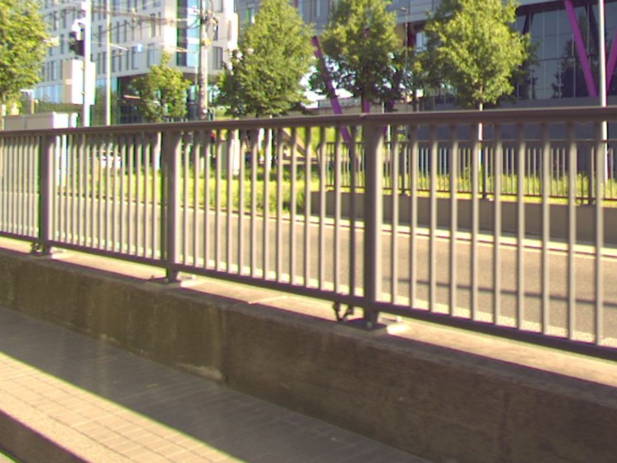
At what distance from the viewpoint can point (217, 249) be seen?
42.3 feet

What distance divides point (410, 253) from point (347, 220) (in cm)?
457

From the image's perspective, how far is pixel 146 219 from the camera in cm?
581

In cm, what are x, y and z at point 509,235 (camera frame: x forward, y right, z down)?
(1273, 320, 11)

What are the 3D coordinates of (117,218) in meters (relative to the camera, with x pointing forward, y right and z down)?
(6.02, -1.27, -0.11)

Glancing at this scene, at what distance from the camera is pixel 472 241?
12.4m

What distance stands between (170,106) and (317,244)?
108ft

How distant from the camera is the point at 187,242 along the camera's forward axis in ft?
44.3

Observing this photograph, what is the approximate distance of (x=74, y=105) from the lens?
24.9 metres

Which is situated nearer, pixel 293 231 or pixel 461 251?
pixel 461 251

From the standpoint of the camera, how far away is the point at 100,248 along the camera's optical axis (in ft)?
43.9

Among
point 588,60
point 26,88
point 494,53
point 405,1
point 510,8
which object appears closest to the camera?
point 494,53

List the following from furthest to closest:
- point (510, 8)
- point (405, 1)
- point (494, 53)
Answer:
1. point (405, 1)
2. point (510, 8)
3. point (494, 53)

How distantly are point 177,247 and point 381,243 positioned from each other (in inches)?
123

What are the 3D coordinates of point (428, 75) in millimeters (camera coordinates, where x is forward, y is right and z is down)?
(46829, 6954, -8817)

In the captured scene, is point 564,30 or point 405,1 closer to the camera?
point 564,30

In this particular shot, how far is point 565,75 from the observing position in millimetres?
55484

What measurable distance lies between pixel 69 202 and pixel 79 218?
0.36 metres

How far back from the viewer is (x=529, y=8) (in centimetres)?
5582

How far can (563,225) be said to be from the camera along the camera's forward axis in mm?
12076

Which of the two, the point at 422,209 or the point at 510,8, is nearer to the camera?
the point at 422,209

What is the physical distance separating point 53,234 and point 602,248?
7.39 metres

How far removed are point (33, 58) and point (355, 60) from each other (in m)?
23.7
